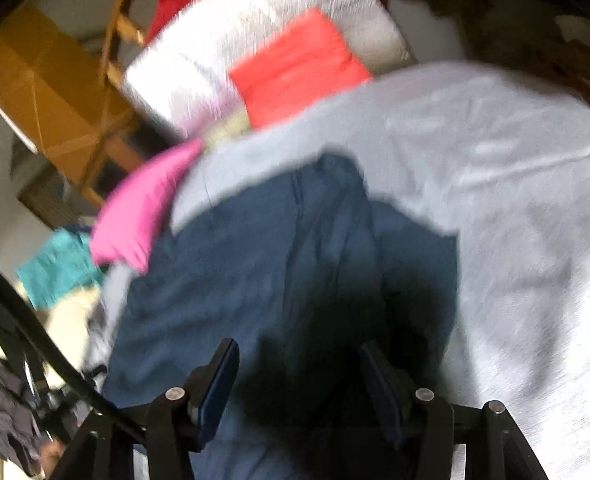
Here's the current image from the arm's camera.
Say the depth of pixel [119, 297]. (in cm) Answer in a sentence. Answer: The distance between the lens and pixel [119, 297] is 64.8 cm.
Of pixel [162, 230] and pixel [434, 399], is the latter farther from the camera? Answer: no
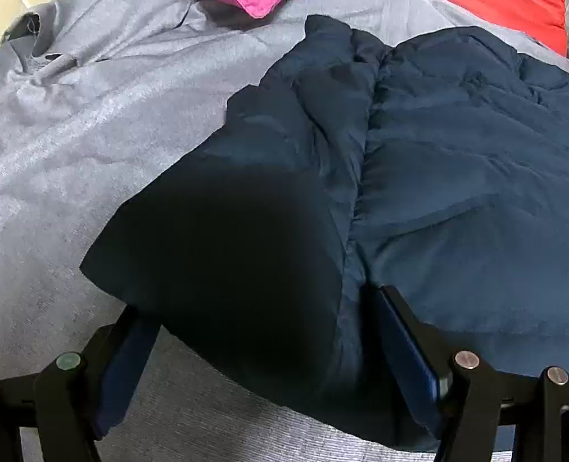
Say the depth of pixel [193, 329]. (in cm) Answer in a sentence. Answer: The distance between the lens and pixel [193, 329] is 10.3 cm.
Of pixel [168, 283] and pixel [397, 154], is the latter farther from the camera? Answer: yes
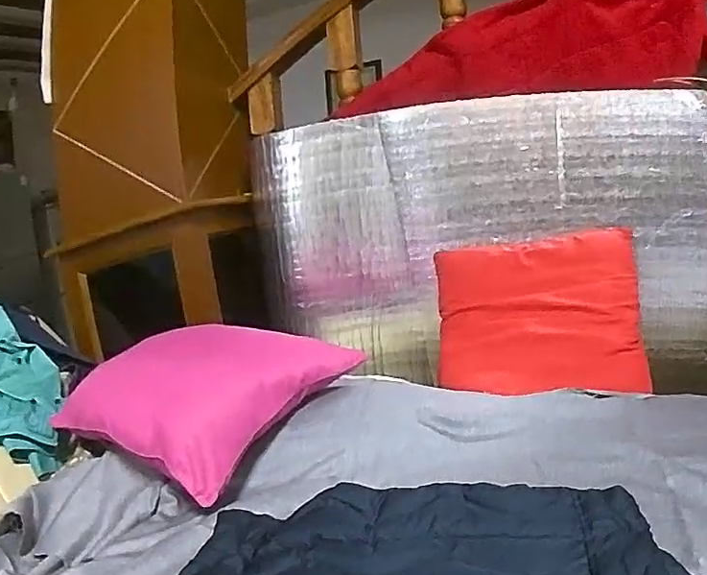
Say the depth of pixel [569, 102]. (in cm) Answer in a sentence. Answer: The distance between the lens and pixel [569, 102] is 111.6 cm.
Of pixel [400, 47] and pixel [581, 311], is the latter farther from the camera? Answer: no
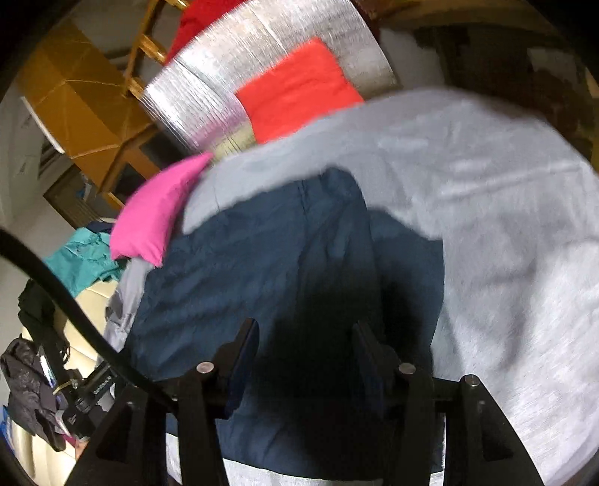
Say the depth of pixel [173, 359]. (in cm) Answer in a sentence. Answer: The distance between the lens and pixel [173, 359] is 19.6 cm.
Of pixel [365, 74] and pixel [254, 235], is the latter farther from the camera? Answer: no
